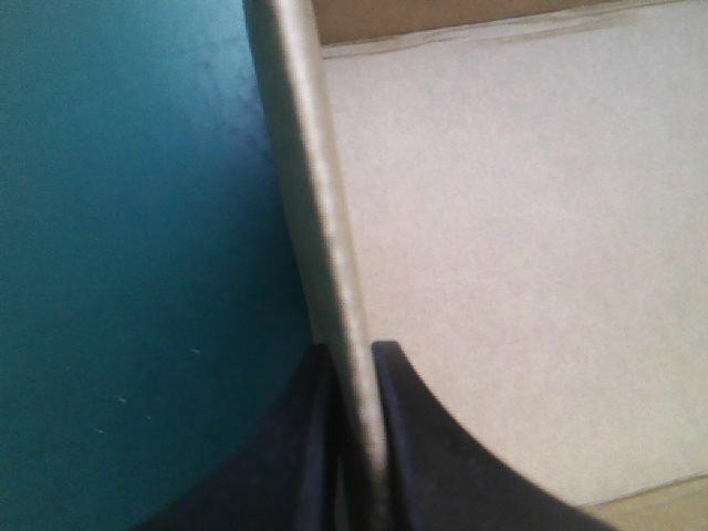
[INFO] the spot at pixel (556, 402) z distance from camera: 20.7 cm
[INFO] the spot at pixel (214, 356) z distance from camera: 18.9 cm
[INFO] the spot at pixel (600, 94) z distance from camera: 20.4 cm
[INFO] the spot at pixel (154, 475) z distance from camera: 19.3 cm
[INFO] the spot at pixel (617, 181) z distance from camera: 20.6 cm
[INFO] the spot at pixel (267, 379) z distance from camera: 19.3 cm
